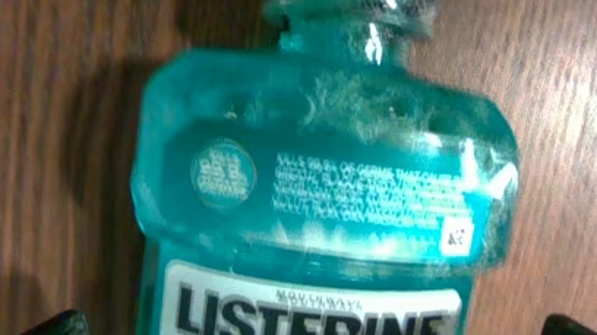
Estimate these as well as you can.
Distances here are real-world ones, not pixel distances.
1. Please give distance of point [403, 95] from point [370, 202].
19 mm.
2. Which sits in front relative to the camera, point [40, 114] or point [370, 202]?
Point [370, 202].
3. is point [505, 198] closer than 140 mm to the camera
Yes.
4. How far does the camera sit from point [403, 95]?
80 mm.
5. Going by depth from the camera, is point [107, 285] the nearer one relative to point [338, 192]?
No.
